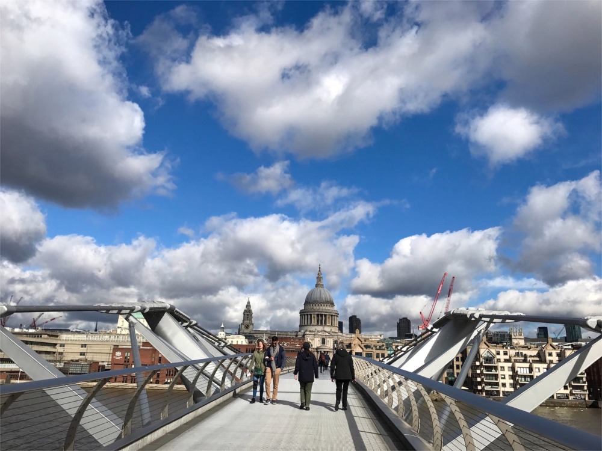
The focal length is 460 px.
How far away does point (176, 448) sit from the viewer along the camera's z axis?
18.7 feet

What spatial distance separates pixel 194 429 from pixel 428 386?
3.56m

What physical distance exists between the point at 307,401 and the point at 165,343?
205 inches

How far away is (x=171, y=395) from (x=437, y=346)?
1218cm

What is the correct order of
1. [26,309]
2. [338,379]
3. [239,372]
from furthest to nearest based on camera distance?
[239,372]
[338,379]
[26,309]

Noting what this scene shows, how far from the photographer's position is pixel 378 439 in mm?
6590

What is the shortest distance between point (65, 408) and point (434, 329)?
17.2 meters

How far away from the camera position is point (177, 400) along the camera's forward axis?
25.4ft

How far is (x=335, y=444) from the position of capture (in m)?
6.14

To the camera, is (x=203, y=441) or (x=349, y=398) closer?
(x=203, y=441)

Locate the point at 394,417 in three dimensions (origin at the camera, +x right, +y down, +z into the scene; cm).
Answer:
(160, 330, 800)

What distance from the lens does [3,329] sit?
28.0 feet

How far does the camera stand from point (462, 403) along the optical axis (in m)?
4.43

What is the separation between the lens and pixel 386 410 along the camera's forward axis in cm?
889

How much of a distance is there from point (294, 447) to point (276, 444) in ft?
0.97

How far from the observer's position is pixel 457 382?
13312 millimetres

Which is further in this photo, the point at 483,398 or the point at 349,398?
the point at 349,398

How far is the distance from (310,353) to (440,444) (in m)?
4.94

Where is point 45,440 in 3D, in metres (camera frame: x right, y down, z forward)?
(-13.20, 11.11, 23.98)

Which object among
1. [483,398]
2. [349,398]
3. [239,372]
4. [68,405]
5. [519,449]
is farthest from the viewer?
[239,372]

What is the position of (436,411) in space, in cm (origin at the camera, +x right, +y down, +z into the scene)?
(169, 232, 580)

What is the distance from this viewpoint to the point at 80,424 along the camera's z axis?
15.8 ft

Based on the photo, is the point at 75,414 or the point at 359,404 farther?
the point at 359,404
